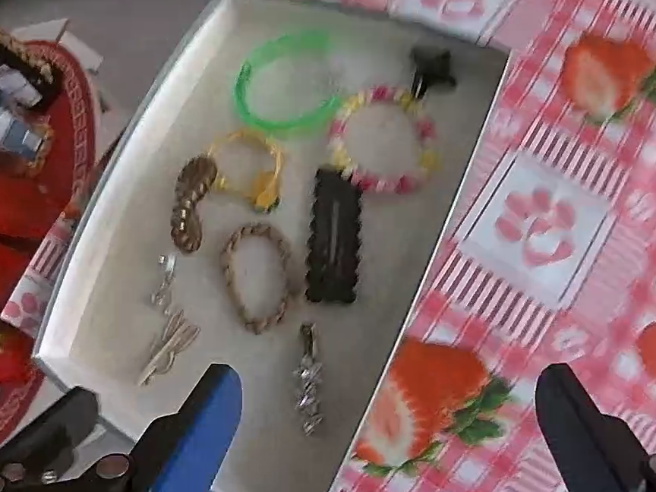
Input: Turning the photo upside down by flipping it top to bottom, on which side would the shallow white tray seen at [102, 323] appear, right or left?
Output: Left
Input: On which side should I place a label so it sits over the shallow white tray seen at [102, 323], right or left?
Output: Left
